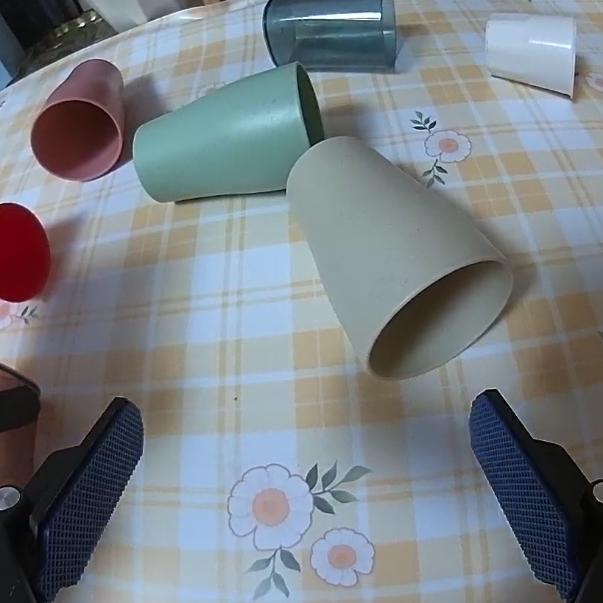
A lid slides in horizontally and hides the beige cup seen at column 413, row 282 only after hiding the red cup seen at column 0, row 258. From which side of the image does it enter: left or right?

left

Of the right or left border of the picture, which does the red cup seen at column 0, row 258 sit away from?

right

